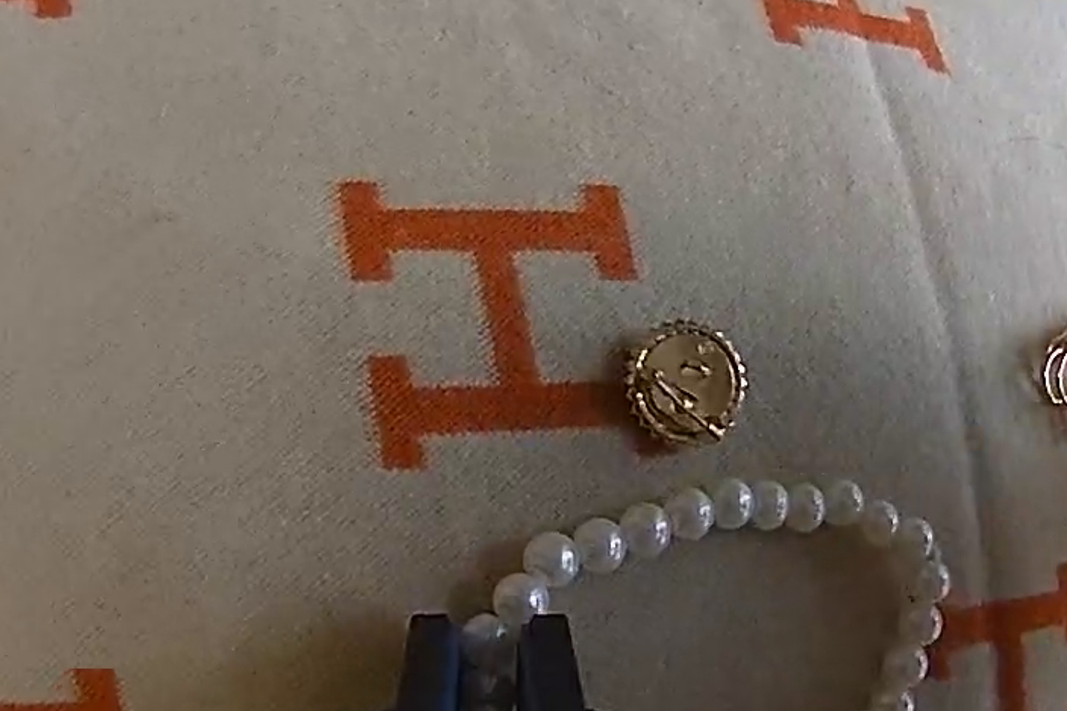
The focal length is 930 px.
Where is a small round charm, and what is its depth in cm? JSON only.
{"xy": [688, 378], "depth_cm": 14.0}
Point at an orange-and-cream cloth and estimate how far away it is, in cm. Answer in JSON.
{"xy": [99, 64], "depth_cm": 13.5}
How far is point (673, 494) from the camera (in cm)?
14.0
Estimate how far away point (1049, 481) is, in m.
0.158
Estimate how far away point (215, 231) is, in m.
0.134
